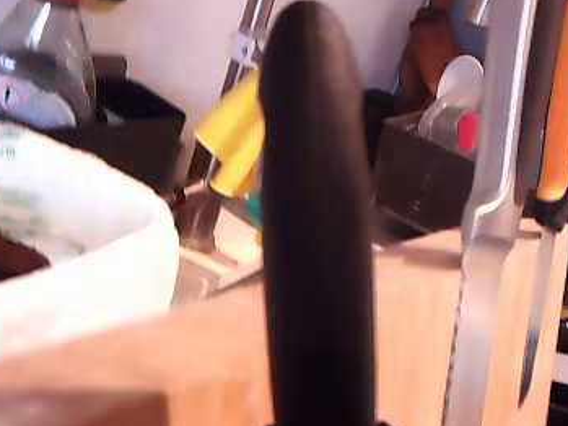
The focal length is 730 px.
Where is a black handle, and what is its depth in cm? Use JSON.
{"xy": [316, 195], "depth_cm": 9.6}
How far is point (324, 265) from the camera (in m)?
0.10
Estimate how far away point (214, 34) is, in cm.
77.4
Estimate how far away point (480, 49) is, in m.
1.28
